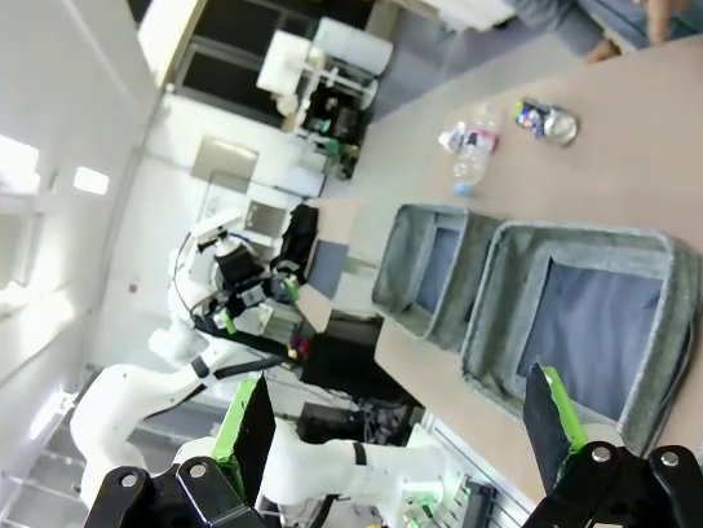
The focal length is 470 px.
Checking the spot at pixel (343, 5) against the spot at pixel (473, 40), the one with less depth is the spot at pixel (473, 40).
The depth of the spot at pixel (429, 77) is 3.7 m.
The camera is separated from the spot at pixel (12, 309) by 2.8 m.
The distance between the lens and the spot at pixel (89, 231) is 4.3 m.
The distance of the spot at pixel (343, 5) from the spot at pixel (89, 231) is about 3.8 m.
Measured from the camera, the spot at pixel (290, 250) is 2.5 m away.
